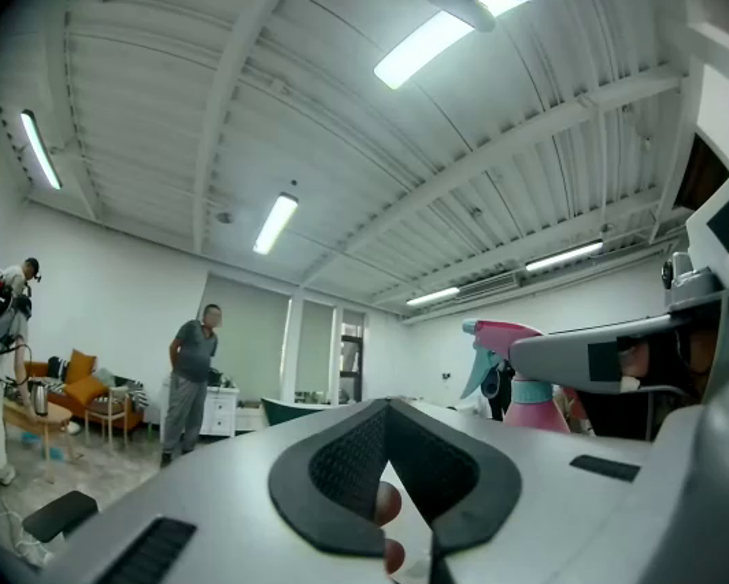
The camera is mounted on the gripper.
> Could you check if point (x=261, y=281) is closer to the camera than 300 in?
Yes.
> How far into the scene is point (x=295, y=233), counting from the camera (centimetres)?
259
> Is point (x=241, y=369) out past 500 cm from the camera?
No.
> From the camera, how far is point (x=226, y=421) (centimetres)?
224
